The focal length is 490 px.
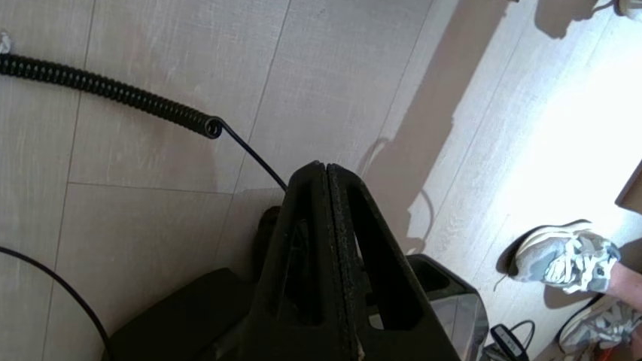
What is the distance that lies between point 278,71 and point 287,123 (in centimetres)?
7.1

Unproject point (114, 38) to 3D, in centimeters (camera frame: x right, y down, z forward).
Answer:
(-20.9, -14.2, 48.5)

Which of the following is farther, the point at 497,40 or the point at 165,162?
the point at 497,40

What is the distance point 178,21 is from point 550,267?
0.860m

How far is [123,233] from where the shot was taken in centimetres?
58.6

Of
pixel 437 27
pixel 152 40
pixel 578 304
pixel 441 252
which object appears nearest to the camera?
pixel 152 40

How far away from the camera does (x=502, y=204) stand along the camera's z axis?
95.9 centimetres

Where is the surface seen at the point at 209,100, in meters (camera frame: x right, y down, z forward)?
(-0.131, -0.092, 0.567)

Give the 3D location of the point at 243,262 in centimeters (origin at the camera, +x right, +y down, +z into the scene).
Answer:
(-11.3, 11.8, 69.5)

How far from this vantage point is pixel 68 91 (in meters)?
0.484

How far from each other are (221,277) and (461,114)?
0.453 meters

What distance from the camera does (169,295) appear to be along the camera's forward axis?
661 mm

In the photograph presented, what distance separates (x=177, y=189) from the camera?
0.598 m

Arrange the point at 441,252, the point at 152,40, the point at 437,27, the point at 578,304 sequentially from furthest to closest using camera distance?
the point at 578,304
the point at 441,252
the point at 437,27
the point at 152,40

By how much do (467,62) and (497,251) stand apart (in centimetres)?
44.3

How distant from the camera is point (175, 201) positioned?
0.604 metres

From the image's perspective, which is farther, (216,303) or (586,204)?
(586,204)

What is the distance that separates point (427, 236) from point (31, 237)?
2.070ft

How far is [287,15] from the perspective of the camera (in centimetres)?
57.1

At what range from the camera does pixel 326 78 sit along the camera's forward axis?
636mm

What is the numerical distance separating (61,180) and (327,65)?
13.47 inches

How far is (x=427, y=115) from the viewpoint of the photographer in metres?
0.758

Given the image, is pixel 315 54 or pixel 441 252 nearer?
pixel 315 54
